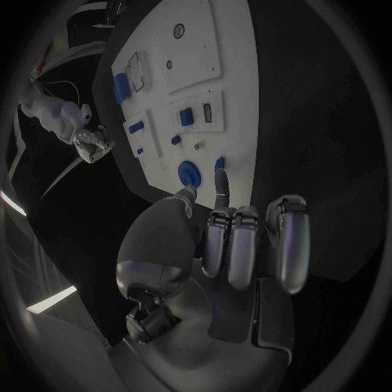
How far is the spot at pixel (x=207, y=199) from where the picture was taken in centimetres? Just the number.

26.5

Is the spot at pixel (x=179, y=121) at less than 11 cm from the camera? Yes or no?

no

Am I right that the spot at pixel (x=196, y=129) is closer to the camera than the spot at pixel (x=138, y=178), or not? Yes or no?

yes

